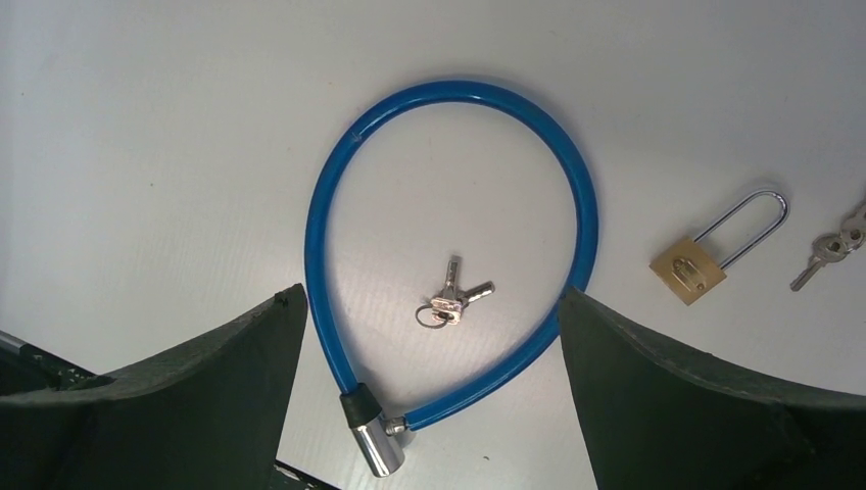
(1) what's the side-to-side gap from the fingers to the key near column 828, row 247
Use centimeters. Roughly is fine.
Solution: right 21
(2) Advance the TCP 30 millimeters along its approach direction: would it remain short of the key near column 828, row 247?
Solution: Yes
